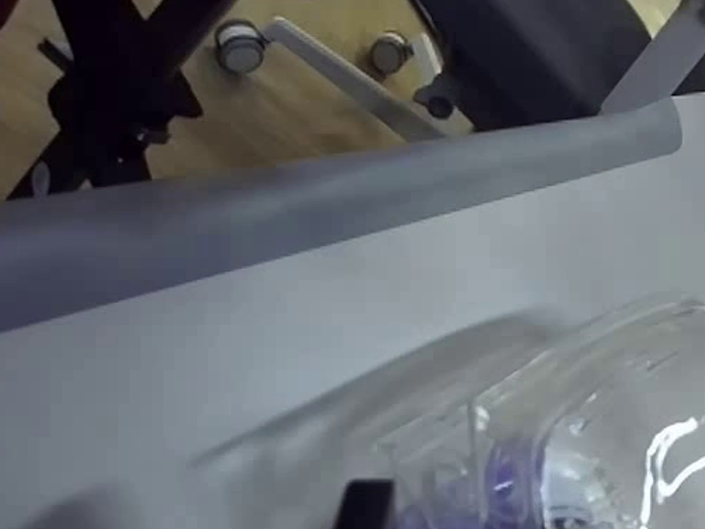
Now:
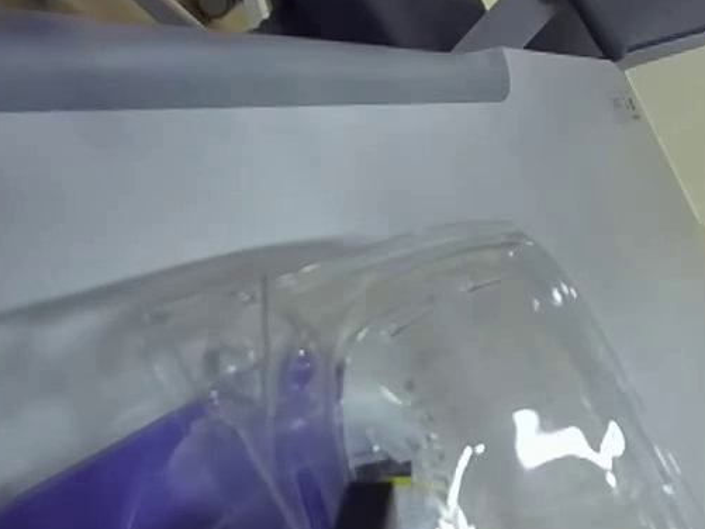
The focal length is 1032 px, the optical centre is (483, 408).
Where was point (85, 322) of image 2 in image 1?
[324, 430]
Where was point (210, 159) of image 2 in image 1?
[412, 264]
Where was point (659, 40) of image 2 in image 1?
out of view
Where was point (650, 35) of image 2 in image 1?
out of view
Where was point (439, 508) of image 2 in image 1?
out of view
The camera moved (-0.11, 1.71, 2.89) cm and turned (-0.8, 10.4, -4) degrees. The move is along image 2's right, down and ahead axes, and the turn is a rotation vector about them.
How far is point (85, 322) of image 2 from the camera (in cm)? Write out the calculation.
Match in image 1: (324, 430)
Lens distortion: small
With the camera's turn undone = (324, 430) rotated by (0.8, -10.4, 4) degrees = (124, 398)
Shift in y = 398 - 322 = 76 px
Pixels from centre = 398 - 408 = -10 px
Depth = (focal length * move down - pixels from centre * move ahead) / shift = (1032 * 1.71 - (-10) * 2.89) / 76 = (1764.72 - (-28.9)) / 76 = 1793.62 / 76 = 23.6 cm
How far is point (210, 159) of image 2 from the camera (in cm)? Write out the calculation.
Match in image 1: (412, 264)
Lens distortion: small
With the camera's turn undone = (412, 264) rotated by (0.8, -10.4, 4) degrees = (230, 233)
Shift in y = 233 - 159 = 74 px
Pixels from centre = 233 - 408 = -175 px
Depth = (focal length * move down - pixels from centre * move ahead) / shift = (1032 * 1.71 - (-175) * 2.89) / 74 = (1764.72 - (-505.75)) / 74 = 2270.47 / 74 = 30.7 cm
